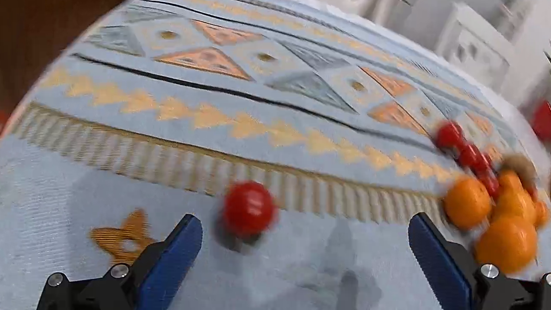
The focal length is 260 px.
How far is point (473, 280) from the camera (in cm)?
6.2
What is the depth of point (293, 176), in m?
0.164
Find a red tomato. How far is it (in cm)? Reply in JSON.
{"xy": [470, 154], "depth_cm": 24.8}
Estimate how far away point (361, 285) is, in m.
0.131
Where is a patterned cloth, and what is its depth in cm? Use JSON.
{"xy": [198, 87], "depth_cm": 18.2}
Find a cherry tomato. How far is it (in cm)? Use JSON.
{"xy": [250, 210], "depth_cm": 11.2}
